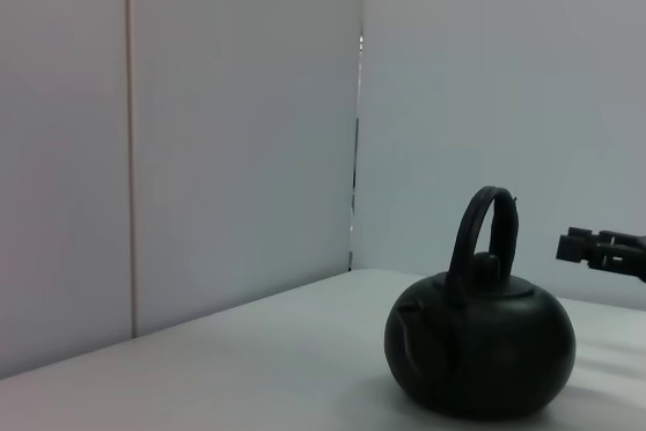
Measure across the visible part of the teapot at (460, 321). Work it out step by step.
True size ≈ 11.6 cm
Endpoints: (385, 356), (537, 287)
Size in the image = √((537 − 385)² + (356 − 287)²) = 167 px
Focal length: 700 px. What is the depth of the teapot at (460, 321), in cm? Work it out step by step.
Depth = focal length × true size ÷ size in the image = 700 × 11.6 ÷ 167 = 48.6 cm
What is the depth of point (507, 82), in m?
0.869
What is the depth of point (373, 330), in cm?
69.2
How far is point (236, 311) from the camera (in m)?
0.743
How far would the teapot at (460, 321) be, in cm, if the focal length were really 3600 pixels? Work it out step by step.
Depth = focal length × true size ÷ size in the image = 3600 × 11.6 ÷ 167 = 250.1 cm
